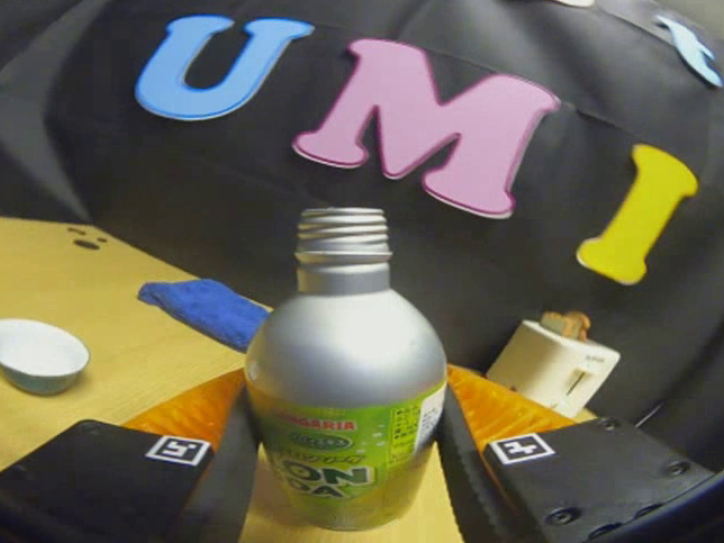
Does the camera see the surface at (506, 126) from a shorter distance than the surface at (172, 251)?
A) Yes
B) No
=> A
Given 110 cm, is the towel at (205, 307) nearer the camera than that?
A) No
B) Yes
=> B
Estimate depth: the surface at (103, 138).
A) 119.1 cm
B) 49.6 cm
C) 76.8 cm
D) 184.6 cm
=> B
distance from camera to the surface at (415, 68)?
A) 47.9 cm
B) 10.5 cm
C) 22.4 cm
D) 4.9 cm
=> A
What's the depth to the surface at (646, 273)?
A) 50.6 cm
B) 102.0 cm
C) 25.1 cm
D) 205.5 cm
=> A
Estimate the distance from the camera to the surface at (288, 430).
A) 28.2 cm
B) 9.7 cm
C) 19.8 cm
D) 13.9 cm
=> B
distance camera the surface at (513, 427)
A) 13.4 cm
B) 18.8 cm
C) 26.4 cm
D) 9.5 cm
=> D
